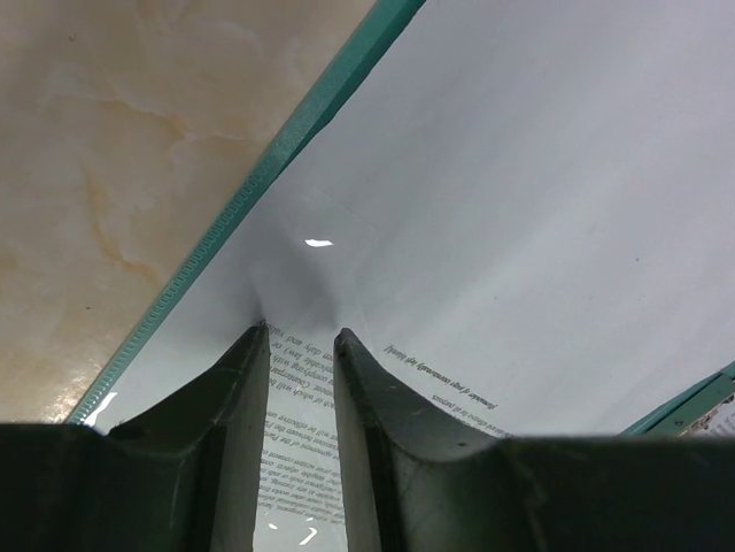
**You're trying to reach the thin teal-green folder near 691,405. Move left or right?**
right

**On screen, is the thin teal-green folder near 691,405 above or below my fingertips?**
below

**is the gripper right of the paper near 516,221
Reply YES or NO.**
NO

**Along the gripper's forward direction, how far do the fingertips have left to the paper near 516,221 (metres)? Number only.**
0.03

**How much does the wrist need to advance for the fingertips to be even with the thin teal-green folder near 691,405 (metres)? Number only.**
0.04

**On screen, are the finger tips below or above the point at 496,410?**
above

